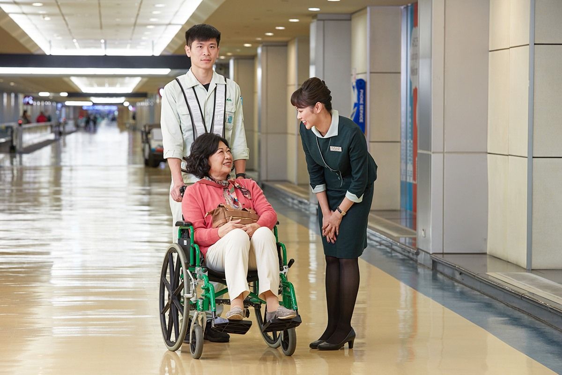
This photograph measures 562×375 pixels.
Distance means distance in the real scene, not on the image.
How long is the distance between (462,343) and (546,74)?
11.2ft

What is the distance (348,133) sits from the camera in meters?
7.20

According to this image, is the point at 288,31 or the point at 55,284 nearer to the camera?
the point at 55,284

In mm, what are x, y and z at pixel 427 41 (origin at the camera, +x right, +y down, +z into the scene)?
(1234, -1234, 12146)

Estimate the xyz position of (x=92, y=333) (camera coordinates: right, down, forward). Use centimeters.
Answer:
(-106, 82, 810)

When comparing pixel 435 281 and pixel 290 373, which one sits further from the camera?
pixel 435 281

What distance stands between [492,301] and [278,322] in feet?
11.0

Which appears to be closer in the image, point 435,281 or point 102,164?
point 435,281

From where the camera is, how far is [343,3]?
693 inches

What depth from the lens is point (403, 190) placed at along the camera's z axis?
1878cm

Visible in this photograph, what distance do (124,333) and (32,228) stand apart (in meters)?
8.42

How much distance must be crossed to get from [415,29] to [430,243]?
242 inches

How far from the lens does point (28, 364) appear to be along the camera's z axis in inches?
275

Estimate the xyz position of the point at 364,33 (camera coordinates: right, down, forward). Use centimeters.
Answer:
(105, -195, 1820)

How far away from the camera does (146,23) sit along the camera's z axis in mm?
29162

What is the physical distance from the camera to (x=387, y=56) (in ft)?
58.4

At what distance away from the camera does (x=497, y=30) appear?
1179 cm

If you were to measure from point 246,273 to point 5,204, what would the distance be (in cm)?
1461

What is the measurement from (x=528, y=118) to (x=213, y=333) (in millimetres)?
3802

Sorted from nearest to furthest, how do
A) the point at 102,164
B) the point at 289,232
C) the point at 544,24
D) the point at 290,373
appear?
the point at 290,373, the point at 544,24, the point at 289,232, the point at 102,164

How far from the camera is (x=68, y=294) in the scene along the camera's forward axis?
1013 cm

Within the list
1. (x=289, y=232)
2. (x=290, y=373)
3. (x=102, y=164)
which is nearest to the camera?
(x=290, y=373)

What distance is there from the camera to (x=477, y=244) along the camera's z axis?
12174 mm
